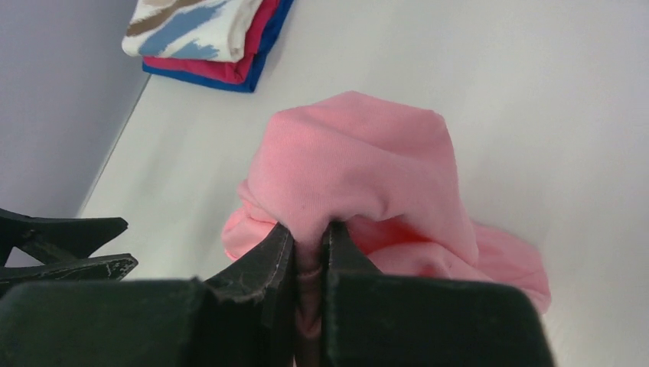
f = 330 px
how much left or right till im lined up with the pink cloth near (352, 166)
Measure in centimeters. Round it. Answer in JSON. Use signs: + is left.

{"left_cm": -2}

